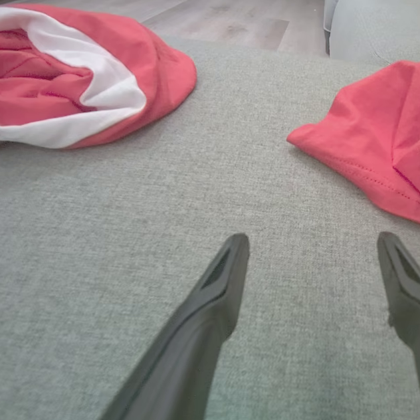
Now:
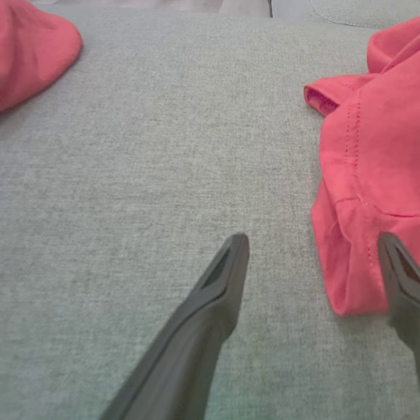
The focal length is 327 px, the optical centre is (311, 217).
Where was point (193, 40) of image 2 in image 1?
[283, 78]
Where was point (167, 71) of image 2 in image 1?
[266, 104]
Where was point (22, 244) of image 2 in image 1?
[169, 231]
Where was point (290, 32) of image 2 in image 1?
[364, 75]
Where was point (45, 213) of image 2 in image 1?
[184, 210]
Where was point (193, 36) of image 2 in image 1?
[283, 74]
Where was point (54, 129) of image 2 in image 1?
[184, 144]
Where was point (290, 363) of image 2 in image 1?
[375, 349]
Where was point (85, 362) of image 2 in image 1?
hidden
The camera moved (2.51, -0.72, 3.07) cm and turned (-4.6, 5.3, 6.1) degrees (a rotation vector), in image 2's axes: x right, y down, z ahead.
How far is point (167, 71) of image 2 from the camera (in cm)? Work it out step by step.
Same point in image 1: (266, 104)
Lens distortion: small
Corrected for the turn = (266, 104) rotated by (4.6, -5.3, -6.1) degrees = (219, 79)
Shift in x = 219 − 167 = 52 px
Pixels from centre = 219 − 311 = -92 px
Depth = (focal length × move right − pixels from centre × move ahead) ÷ shift = (327 × 2.51 − (-92) × 3.07) ÷ 52 = (820.77 − (-282.44)) ÷ 52 = 1103.21 ÷ 52 = 21.2 cm
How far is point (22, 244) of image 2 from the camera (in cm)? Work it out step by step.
Same point in image 1: (169, 231)
Lens distortion: too large to triangulate
Depth by eye ≈ 11.5 cm
